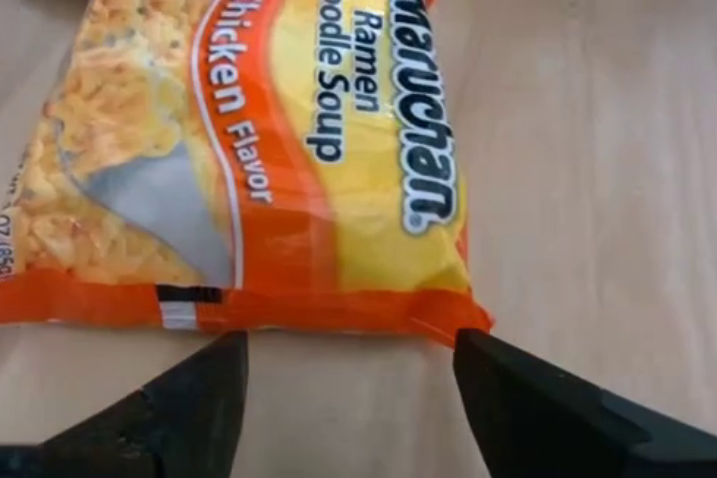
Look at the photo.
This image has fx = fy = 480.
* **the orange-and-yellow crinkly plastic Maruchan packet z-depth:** 4.0 in
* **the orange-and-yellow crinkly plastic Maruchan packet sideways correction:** left by 1.0 in
